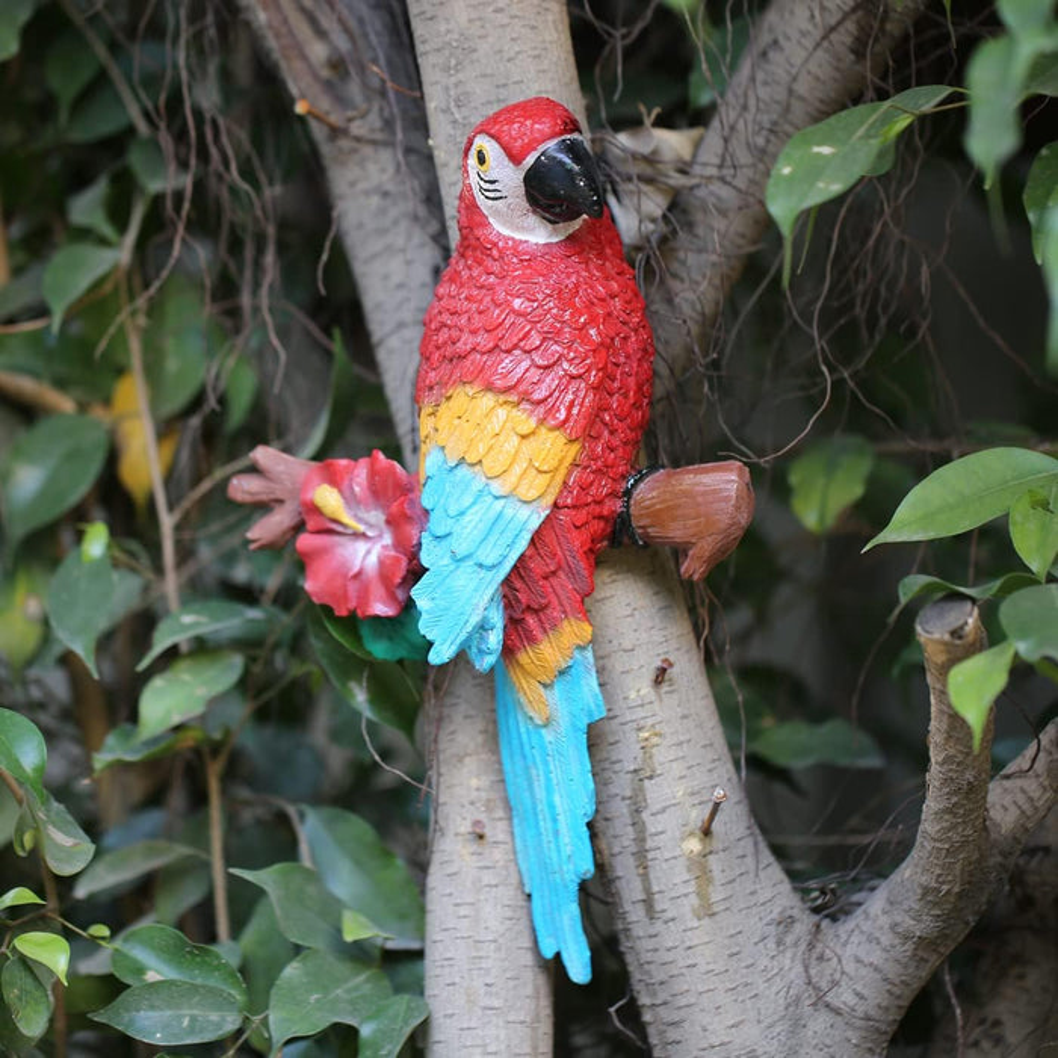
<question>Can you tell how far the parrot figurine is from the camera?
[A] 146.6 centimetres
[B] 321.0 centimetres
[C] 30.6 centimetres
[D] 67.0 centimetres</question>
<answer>[D] 67.0 centimetres</answer>
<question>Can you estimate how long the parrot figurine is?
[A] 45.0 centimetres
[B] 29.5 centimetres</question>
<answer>[B] 29.5 centimetres</answer>
